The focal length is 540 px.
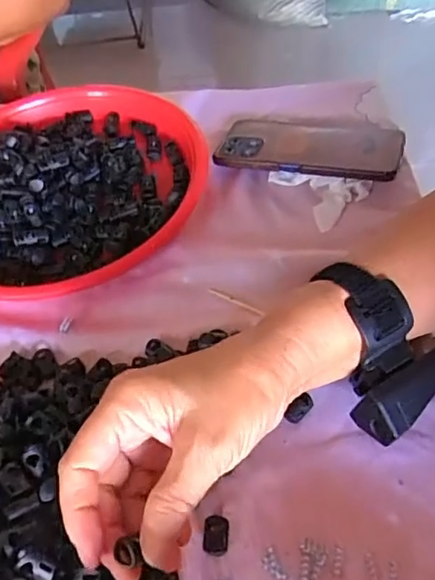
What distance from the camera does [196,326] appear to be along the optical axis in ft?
1.307

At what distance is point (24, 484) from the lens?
0.313m

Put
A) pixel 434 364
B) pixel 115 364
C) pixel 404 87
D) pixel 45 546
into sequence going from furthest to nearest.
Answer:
pixel 404 87 → pixel 115 364 → pixel 434 364 → pixel 45 546

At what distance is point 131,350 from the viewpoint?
0.394m

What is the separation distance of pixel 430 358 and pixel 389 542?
0.109m

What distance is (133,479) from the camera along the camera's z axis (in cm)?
28.6

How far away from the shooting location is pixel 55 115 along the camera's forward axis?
56.5cm

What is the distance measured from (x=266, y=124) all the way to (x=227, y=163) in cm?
7.0

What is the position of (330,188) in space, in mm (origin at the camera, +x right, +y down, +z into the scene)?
(98, -88, 466)

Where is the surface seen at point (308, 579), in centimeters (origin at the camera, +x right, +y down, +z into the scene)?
(5.0, 15.7, 29.9)

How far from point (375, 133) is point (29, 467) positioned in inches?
15.17

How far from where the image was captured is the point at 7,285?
1.389 feet

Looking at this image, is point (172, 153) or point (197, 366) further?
point (172, 153)

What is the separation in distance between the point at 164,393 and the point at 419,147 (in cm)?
167.8

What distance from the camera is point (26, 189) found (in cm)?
45.6

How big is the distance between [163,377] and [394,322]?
137mm

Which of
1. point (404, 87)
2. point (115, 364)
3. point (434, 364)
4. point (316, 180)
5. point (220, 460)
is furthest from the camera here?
point (404, 87)

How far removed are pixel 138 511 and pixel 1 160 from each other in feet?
1.096

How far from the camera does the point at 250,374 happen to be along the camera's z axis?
268mm

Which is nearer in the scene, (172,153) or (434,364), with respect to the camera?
(434,364)

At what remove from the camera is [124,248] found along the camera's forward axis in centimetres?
43.3

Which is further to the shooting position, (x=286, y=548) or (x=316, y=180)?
(x=316, y=180)

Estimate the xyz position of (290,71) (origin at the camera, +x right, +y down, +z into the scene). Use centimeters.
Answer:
(23.0, -68.5, 167.5)
